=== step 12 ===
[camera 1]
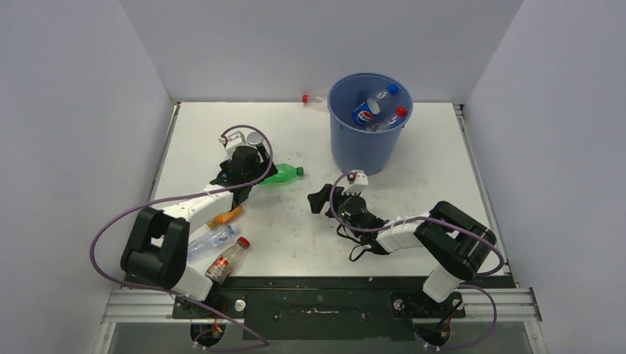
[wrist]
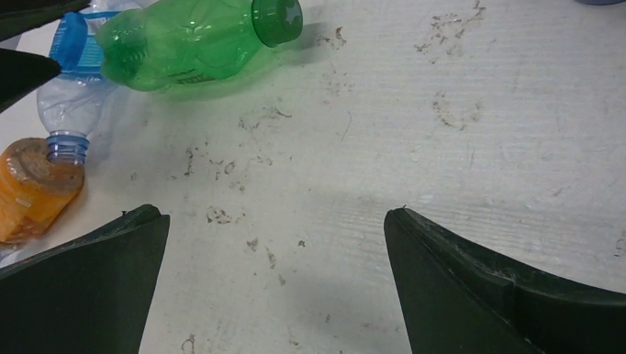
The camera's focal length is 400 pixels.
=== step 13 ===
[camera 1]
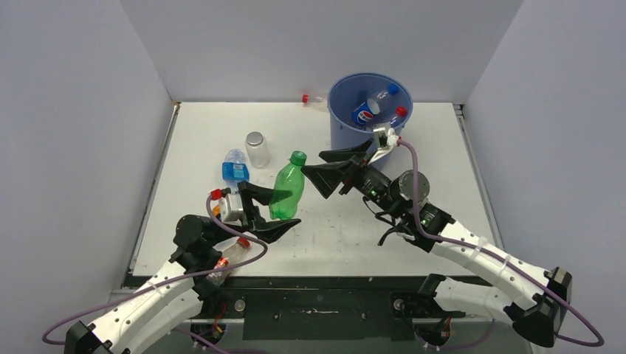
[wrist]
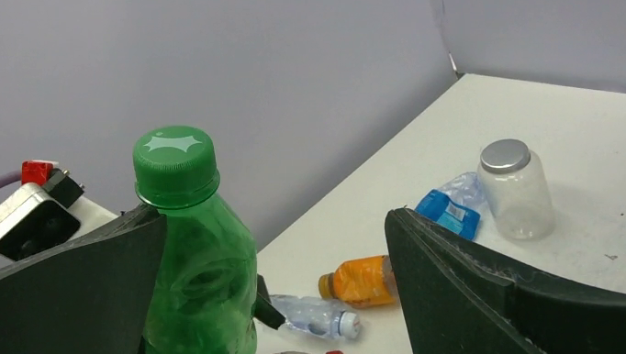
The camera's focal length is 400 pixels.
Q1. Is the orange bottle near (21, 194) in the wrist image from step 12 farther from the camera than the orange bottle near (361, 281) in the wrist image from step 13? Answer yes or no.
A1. no

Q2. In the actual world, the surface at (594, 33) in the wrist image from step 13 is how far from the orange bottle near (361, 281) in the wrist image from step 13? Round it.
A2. 0.52 meters

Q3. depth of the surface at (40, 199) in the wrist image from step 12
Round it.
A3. 0.30 meters

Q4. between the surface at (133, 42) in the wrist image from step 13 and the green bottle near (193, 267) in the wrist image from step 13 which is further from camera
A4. the surface at (133, 42) in the wrist image from step 13

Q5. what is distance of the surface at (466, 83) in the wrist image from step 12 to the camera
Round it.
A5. 0.20 meters

